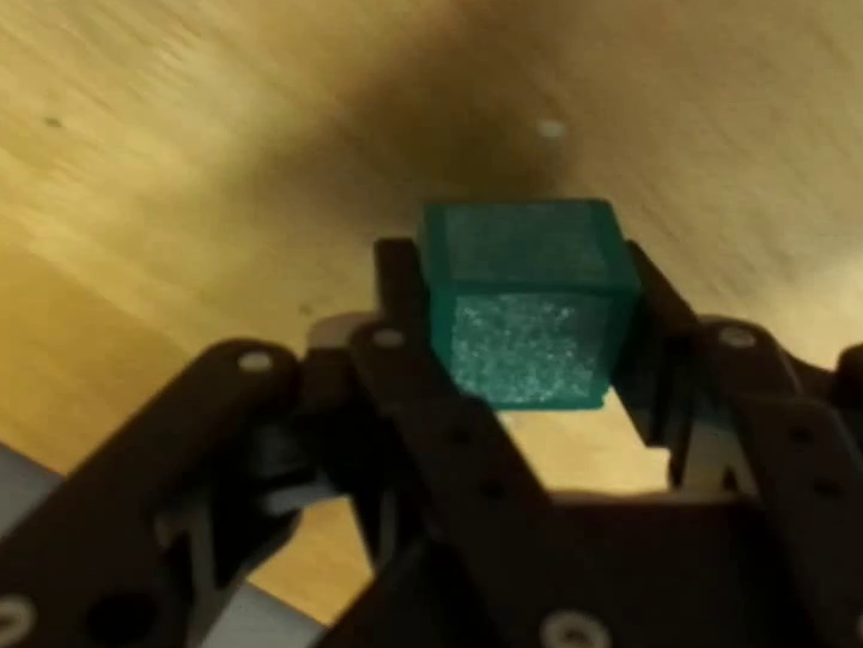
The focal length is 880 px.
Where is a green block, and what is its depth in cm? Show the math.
Pixel: (528, 346)
Edges: (529, 202), (532, 410)
Apparent span = √((532 - 529)² + (410 - 202)²) = 208 px
Physical span ≈ 3.7 cm
Distance = focal length × physical span / apparent span = 880 × 3.7 / 208 = 15.7 cm
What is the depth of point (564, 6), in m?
0.154
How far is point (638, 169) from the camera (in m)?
0.170
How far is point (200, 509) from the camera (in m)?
0.098
